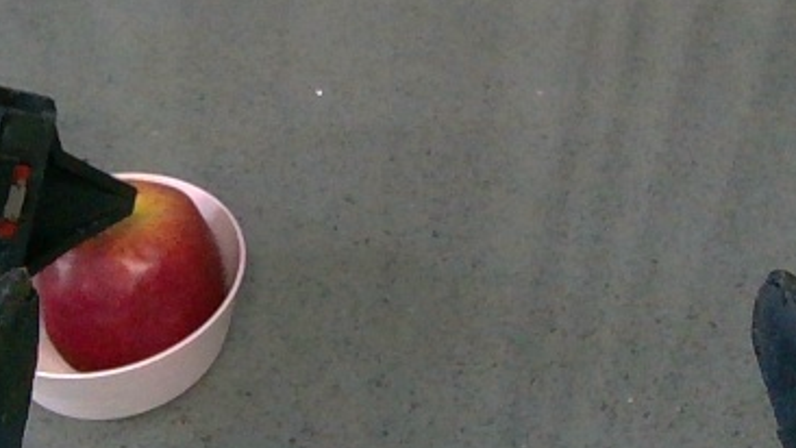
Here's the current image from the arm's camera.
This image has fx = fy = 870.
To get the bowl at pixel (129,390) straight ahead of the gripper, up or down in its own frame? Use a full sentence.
In the tool frame, the vertical direction toward the bowl at pixel (129,390) is down.
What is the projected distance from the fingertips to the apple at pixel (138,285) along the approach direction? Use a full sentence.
The fingertips would draw even with the apple at pixel (138,285) after a forward move of 186 millimeters.
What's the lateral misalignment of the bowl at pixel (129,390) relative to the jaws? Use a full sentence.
Measured sideways from the fingers, the position of the bowl at pixel (129,390) is 87 millimeters left.
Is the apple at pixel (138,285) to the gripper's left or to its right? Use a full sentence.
To bring the tool in line with the apple at pixel (138,285), nudge it left.
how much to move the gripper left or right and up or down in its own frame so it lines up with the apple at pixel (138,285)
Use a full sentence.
Aligning the claw with the apple at pixel (138,285) in the end effector's frame takes 83 millimeters left and 167 millimeters down.
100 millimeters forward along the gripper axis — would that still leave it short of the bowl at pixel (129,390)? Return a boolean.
True
